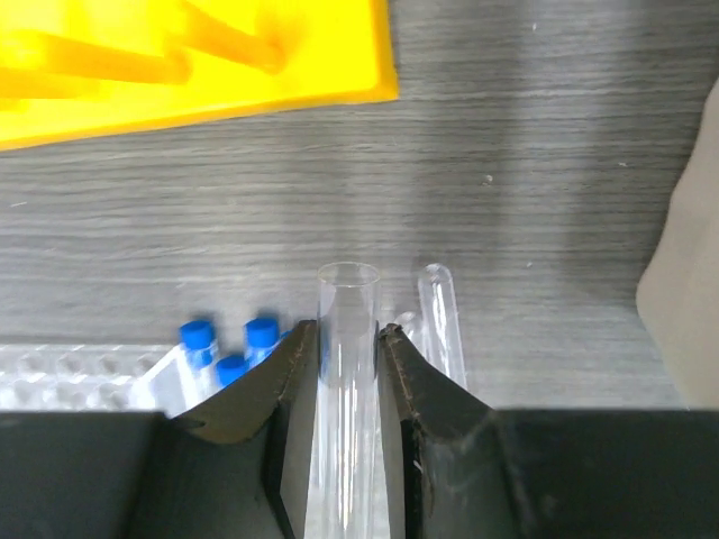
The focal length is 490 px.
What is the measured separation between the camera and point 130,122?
0.17 meters

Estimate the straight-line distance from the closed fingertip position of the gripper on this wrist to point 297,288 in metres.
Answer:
0.05

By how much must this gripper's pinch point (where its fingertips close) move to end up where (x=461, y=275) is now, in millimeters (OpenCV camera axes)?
(42, -18, 35)

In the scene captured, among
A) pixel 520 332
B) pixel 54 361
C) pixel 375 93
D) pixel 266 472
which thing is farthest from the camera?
pixel 54 361

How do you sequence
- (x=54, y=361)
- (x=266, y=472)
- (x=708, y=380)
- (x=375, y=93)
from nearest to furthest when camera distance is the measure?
1. (x=266, y=472)
2. (x=708, y=380)
3. (x=375, y=93)
4. (x=54, y=361)

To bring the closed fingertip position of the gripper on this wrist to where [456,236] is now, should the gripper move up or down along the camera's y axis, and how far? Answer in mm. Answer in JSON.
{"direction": "up", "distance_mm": 32}

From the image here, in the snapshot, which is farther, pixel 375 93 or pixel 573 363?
pixel 573 363

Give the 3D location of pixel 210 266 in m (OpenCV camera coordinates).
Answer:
(-0.060, -0.001, 0.196)

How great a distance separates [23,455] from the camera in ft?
0.10

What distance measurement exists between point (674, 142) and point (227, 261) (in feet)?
0.54

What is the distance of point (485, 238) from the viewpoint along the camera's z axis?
0.18 meters

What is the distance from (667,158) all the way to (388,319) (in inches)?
4.43

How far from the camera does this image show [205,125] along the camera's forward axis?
0.589 ft

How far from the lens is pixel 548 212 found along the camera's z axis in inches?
6.81

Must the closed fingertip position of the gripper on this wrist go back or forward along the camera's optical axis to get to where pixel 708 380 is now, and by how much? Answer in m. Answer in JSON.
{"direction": "back", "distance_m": 0.031}

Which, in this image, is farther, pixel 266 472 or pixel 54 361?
pixel 54 361

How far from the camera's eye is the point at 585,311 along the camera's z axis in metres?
0.18

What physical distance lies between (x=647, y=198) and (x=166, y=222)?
0.18 meters

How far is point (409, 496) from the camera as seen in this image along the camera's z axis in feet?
0.25

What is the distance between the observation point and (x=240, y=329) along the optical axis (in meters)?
0.20

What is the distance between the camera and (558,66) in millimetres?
159

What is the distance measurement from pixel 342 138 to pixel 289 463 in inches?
4.68

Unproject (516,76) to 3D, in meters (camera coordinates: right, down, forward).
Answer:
(0.052, -0.064, 0.162)

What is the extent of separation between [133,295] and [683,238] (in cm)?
20.2

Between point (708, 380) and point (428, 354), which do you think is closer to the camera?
point (708, 380)

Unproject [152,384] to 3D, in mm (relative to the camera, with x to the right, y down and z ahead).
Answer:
(-85, 47, 198)

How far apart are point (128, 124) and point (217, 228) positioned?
0.05 metres
